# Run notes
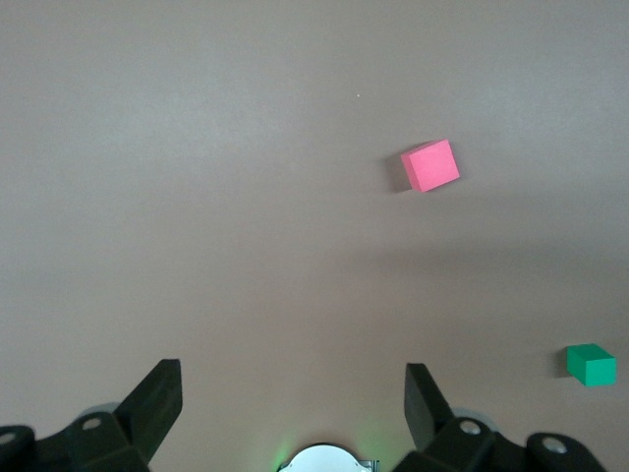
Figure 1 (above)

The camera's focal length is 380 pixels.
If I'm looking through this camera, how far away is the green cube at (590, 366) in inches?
~24.9 inches
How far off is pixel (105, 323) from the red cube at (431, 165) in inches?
~24.4 inches
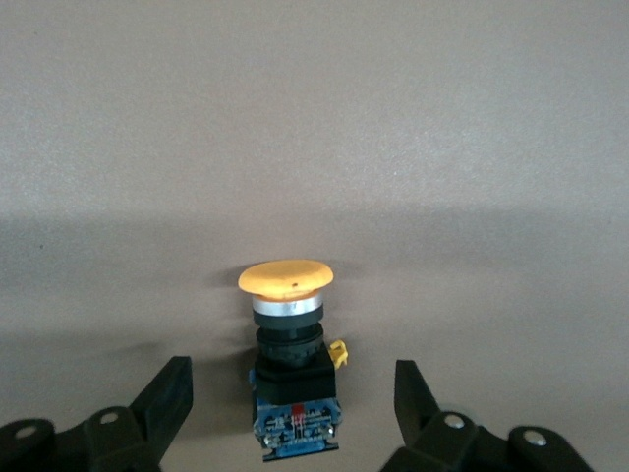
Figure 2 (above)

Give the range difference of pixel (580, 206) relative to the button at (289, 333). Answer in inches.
~1.9 inches
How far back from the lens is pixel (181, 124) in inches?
~6.4 inches
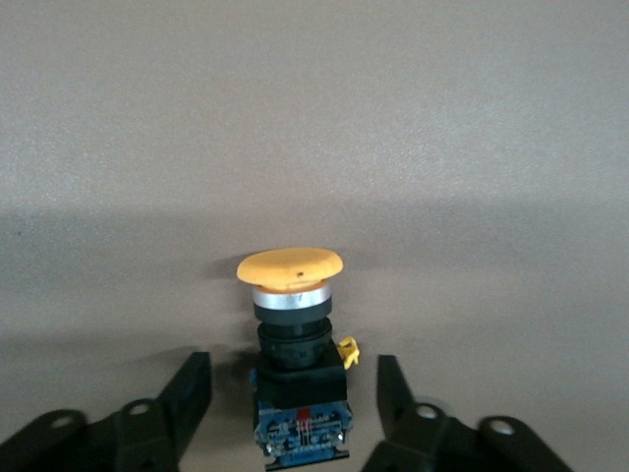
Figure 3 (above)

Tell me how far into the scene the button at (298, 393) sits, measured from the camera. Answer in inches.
~5.3 inches
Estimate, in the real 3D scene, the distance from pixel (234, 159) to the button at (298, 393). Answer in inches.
~3.6 inches
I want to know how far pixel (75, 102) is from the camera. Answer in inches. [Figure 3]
~5.5 inches
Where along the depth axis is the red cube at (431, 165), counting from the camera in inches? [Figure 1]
~21.8 inches
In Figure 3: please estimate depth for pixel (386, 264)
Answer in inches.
~6.5 inches
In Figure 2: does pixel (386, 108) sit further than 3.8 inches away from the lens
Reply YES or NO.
YES
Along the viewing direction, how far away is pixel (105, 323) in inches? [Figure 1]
~26.8 inches
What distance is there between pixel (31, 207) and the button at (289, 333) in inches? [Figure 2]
~4.6 inches
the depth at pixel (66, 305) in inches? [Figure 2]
~6.3 inches
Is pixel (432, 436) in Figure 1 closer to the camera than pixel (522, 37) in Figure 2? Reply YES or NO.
YES
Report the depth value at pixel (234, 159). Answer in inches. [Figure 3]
~5.9 inches
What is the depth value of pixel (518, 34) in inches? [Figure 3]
~6.4 inches
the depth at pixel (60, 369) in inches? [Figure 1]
~27.7 inches
